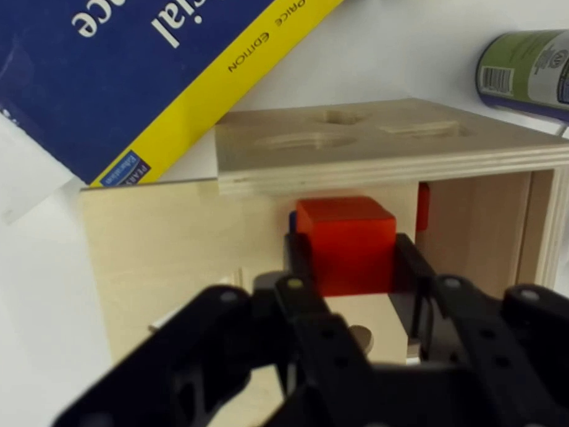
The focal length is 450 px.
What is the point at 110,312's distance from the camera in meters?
0.186

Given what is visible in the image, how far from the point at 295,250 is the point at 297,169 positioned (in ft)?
0.102

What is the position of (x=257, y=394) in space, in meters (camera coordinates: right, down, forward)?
(-0.012, 0.082, 0.204)

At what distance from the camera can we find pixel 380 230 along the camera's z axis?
15.8cm

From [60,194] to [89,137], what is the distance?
0.268 feet

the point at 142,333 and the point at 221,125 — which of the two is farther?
the point at 221,125

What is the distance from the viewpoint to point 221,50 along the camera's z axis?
0.761ft

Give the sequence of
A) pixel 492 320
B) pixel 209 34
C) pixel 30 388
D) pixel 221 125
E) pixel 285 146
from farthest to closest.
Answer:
pixel 30 388 > pixel 221 125 > pixel 209 34 > pixel 285 146 > pixel 492 320

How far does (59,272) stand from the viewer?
12.40 inches

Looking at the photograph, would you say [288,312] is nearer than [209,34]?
Yes

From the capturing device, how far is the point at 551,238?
0.641ft

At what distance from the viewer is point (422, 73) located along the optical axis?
11.97 inches

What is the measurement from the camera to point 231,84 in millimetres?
239

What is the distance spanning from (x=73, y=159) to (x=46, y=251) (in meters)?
0.104

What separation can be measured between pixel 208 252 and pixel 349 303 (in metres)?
0.066

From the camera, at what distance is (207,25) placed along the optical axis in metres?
0.227

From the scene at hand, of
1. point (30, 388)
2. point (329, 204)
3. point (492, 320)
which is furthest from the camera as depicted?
point (30, 388)

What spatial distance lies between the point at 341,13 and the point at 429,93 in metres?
0.080

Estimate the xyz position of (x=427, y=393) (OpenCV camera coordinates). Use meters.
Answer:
(0.028, 0.035, 0.090)

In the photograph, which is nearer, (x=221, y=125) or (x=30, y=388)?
(x=221, y=125)

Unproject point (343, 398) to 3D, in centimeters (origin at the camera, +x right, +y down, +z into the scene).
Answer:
(1.0, 3.1, 7.7)

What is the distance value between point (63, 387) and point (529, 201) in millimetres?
347

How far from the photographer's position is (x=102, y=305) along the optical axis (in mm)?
185
